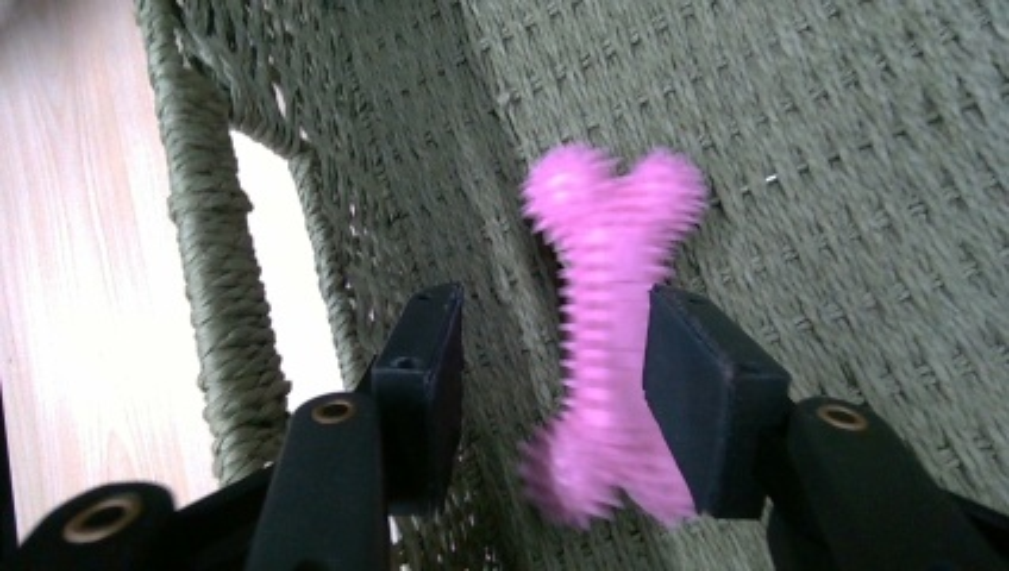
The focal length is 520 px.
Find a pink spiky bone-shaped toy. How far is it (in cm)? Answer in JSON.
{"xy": [610, 220], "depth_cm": 17.9}
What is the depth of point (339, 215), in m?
0.16
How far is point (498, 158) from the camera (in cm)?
21.2
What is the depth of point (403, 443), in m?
0.07
